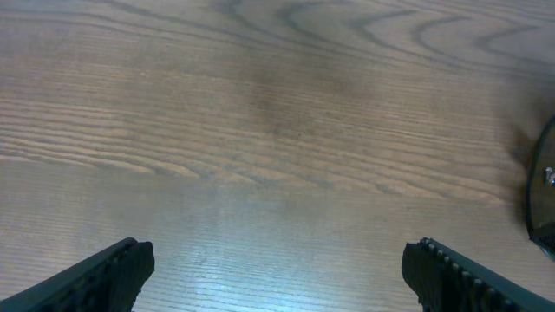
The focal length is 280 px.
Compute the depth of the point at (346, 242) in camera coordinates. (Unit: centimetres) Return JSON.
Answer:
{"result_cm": 37.7}
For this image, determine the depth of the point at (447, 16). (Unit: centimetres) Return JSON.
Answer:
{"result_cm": 43.7}
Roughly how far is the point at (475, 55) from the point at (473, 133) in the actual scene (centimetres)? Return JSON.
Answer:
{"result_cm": 12.5}
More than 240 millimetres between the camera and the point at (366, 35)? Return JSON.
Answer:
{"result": true}
